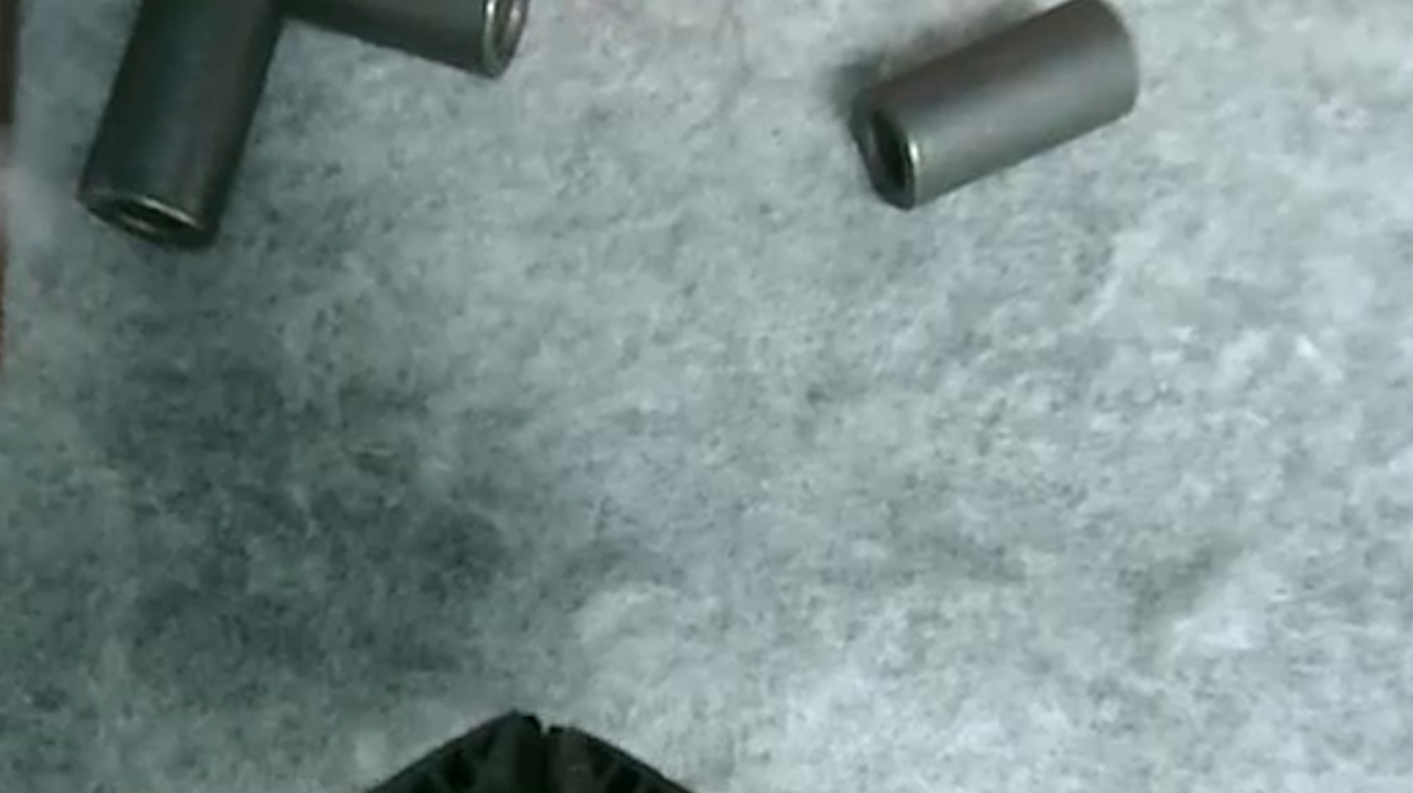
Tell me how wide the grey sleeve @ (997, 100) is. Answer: About 1.7 cm
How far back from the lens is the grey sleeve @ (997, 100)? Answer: About 16.2 cm
